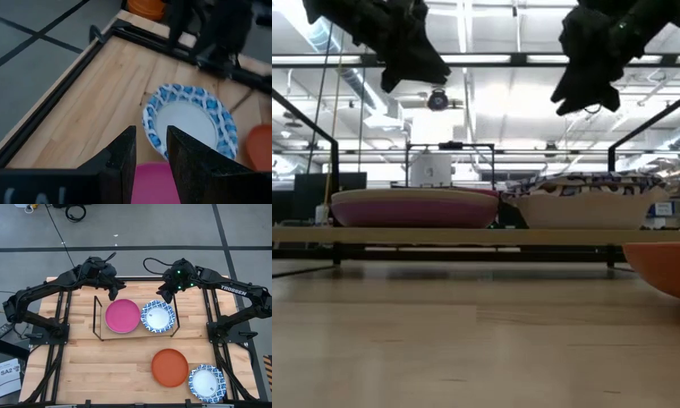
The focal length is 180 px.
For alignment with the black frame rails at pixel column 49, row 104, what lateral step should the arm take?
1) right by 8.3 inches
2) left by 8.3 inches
2
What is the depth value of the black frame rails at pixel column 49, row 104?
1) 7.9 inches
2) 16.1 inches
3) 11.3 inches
2
